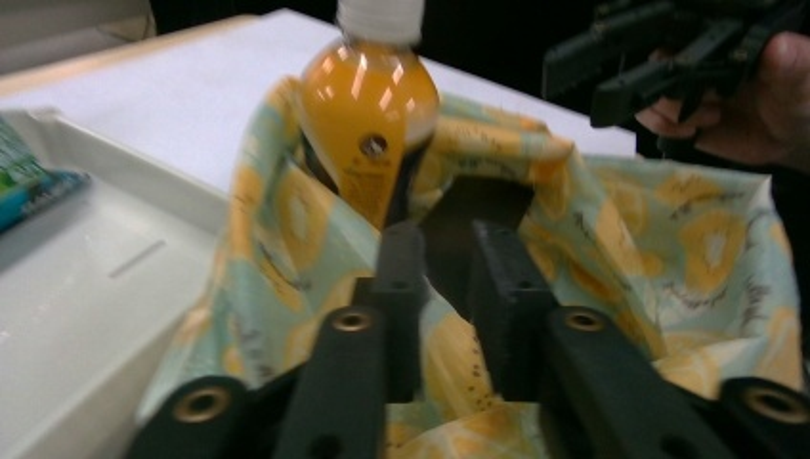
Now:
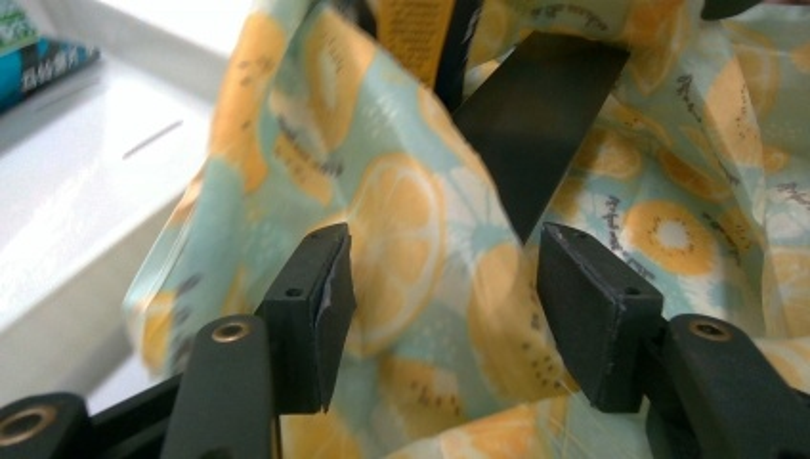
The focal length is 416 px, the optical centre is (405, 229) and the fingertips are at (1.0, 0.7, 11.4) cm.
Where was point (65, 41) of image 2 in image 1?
[63, 171]
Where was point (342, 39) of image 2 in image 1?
[309, 189]
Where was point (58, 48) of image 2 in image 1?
[57, 179]
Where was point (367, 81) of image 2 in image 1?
[332, 219]
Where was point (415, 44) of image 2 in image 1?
[367, 204]
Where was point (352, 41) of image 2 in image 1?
[317, 191]
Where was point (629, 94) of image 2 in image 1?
[540, 218]
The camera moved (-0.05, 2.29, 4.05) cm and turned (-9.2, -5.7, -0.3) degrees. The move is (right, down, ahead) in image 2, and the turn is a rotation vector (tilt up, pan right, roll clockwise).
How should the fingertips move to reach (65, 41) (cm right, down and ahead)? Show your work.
In image 1: (63, 171)
Lens distortion: small
With the camera's turn undone = (63, 171) rotated by (9.2, 5.7, 0.3) degrees = (118, 106)
Disparity in y = 106 − 41 = 65 px
Pixels from centre = 106 − 229 = -123 px
Depth = (focal length × move down − pixels from centre × move ahead) / disparity = (416 × 2.29 − (-123) × 4.05) / 65 = (952.64 − (-498.15)) / 65 = 1450.79 / 65 = 22.3 cm
Right of the camera ≈ -18.4 cm
Down from the camera ≈ -10.2 cm
From the fingertips = (right, down, depth) − fingertips = (-18.4, -10.2, 22.3) − (1.0, 0.7, 11.4) = (-19.4, -10.9, 10.9) cm
Would closing now pinch that exact spot? no
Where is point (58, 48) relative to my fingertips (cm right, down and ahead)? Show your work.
In image 1: (57, 179)
Lens distortion: small
With the camera's turn undone = (57, 179) rotated by (9.2, 5.7, 0.3) degrees = (113, 114)
Disparity in y = 114 − 48 = 66 px
Pixels from centre = 114 − 229 = -115 px
Depth = (focal length × move down − pixels from centre × move ahead) / disparity = (416 × 2.29 − (-115) × 4.05) / 66 = (952.64 − (-465.75)) / 66 = 1418.39 / 66 = 21.5 cm
Right of the camera ≈ -18.2 cm
Down from the camera ≈ -9.4 cm
From the fingertips = (right, down, depth) − fingertips = (-18.2, -9.4, 21.5) − (1.0, 0.7, 11.4) = (-19.2, -10.1, 10.1) cm
Would closing now pinch that exact spot? no
